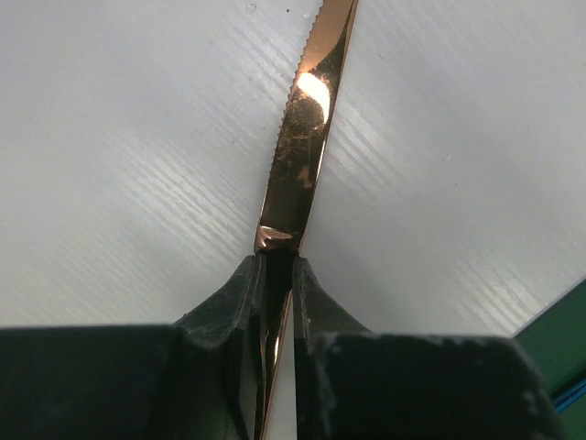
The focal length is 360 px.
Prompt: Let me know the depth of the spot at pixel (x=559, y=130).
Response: 14.2 cm

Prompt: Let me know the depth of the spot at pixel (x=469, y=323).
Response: 15.9 cm

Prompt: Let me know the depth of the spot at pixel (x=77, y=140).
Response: 14.4 cm

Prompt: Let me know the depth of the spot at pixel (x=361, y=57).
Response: 13.7 cm

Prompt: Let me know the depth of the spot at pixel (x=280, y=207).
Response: 14.4 cm

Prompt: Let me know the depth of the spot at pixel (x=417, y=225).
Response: 15.1 cm

